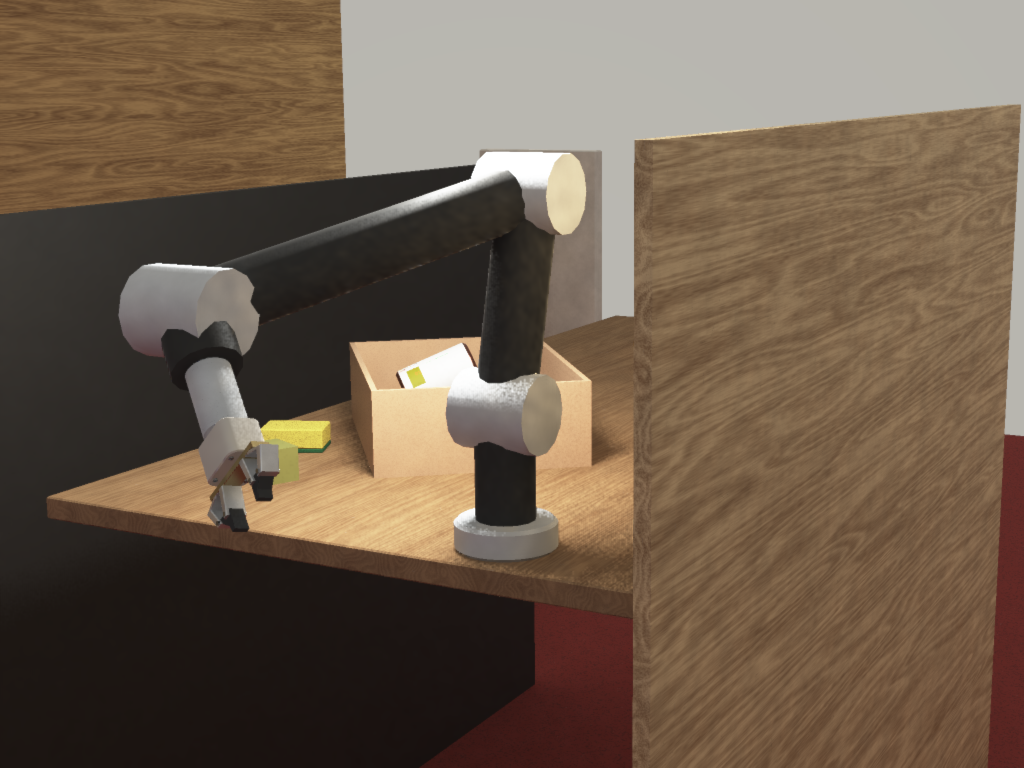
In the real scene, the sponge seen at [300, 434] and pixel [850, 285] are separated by 80 centimetres, point to point.
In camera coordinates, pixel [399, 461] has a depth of 207 centimetres.
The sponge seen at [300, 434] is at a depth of 221 centimetres.
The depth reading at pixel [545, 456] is 211 centimetres.
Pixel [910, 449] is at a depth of 246 centimetres.
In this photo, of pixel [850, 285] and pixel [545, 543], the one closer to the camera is pixel [545, 543].
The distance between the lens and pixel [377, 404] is 205 centimetres.
